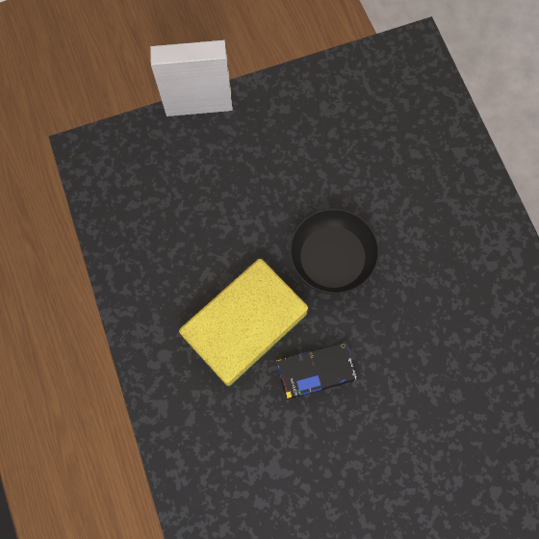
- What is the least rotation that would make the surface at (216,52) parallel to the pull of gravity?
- 90 degrees.
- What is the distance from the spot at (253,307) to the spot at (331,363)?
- 8.9 centimeters.
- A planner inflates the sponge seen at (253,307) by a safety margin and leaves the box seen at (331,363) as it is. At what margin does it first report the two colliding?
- 1.3 centimeters.
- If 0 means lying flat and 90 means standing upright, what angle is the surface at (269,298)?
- 0 degrees.
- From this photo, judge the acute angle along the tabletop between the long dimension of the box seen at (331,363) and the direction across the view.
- 15 degrees.
